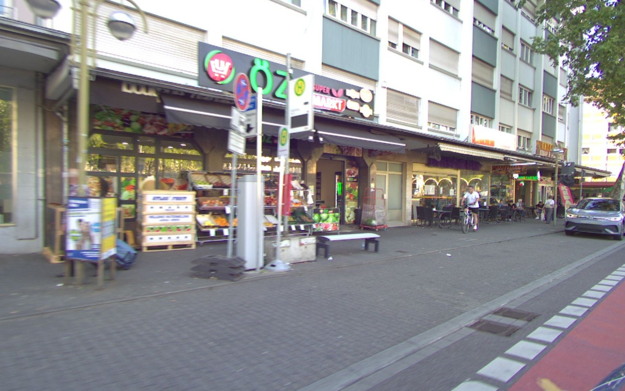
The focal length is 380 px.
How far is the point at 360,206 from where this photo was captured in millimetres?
15128

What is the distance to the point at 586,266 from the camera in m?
9.05

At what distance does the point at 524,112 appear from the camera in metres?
25.9

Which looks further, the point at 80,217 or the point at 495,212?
the point at 495,212

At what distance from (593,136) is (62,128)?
6298 centimetres

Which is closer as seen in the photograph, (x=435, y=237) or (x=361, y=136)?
(x=361, y=136)

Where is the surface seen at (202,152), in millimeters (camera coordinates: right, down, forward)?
(-2962, -1117, 10213)

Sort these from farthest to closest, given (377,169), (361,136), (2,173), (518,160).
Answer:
(518,160) > (377,169) > (361,136) > (2,173)

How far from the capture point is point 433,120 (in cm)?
1857

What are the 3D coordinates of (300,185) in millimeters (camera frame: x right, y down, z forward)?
(-366, -290, 11725)

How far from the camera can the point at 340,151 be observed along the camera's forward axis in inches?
546

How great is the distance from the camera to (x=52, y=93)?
7437 millimetres

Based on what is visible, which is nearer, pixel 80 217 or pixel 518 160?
pixel 80 217

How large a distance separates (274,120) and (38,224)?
5452 mm

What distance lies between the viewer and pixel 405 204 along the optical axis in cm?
1699

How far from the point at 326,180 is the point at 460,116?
835 cm

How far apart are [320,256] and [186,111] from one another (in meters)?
4.03

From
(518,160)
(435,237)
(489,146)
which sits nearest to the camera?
(435,237)

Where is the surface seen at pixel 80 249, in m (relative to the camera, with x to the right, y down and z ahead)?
(-3.33, 0.75, 5.33)

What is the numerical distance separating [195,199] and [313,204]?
16.0ft

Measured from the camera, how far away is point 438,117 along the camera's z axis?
1880 cm

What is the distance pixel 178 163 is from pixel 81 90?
36.5 feet

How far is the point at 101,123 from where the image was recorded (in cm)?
843
